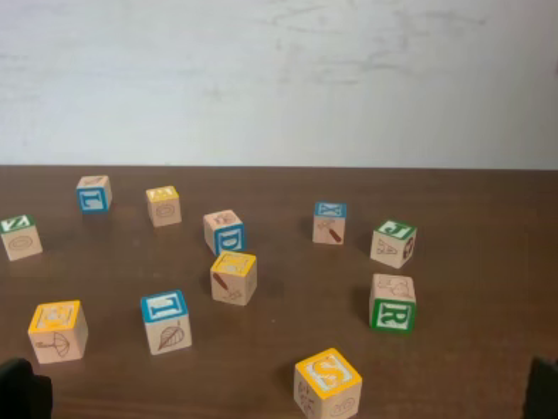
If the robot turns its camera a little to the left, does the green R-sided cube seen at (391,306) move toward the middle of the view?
no
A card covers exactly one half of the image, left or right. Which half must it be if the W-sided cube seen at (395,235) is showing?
left
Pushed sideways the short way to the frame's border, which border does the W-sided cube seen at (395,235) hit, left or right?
right
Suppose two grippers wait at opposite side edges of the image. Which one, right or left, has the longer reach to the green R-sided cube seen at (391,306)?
left
